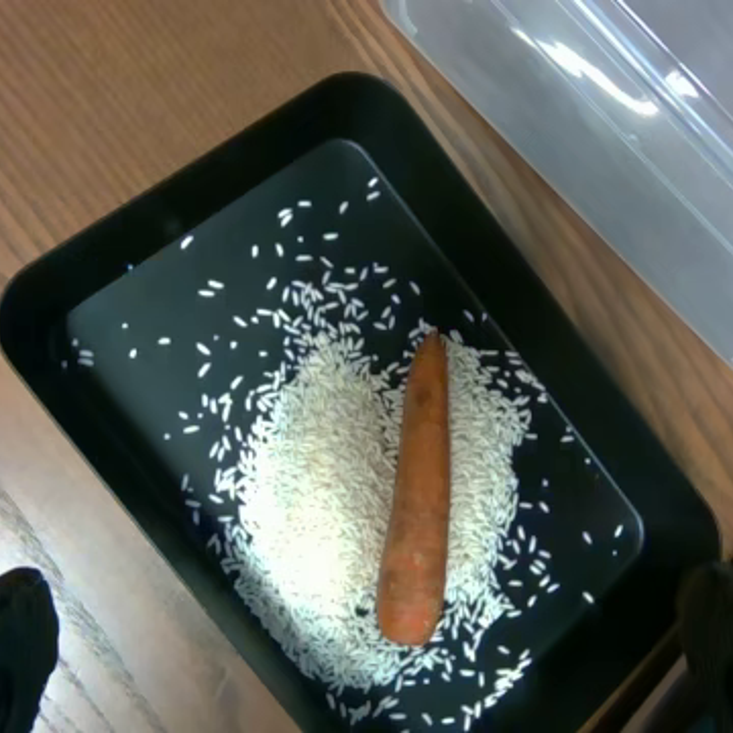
(1) Would you mind estimating how wide the carrot is? Reply in plain English.
Solution: 22 mm or so.
(2) Which lies at the greater depth: the carrot or the black tray seen at (347, 135)? Reply in plain English.
Solution: My answer is the black tray.
(3) Quick check: how far is the carrot seen at (414, 558) from the black tray seen at (347, 135)? Reply in plain English.
Solution: roughly 189 mm
(4) What's the span of the carrot along its longest direction? Reply in plain English.
Solution: Looks like 131 mm.
